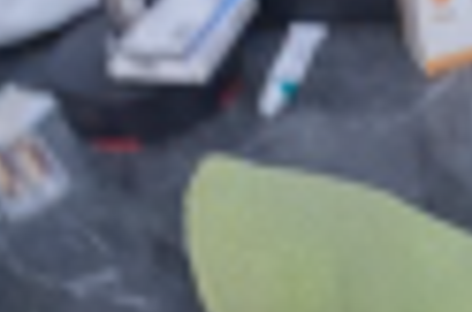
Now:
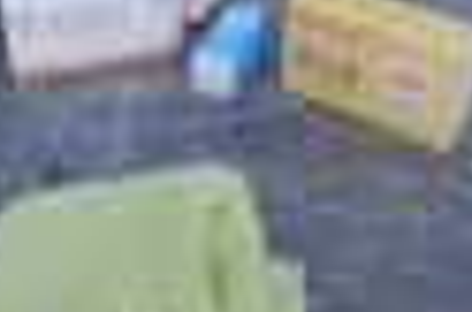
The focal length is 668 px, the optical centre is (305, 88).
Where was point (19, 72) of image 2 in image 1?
[431, 64]
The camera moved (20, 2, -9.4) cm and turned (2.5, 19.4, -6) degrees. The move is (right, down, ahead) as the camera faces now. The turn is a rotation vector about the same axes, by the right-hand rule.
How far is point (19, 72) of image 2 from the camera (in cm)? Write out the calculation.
Same point in image 1: (431, 64)
Lens distortion: too large to triangulate
Estimated depth ~ 59.8 cm
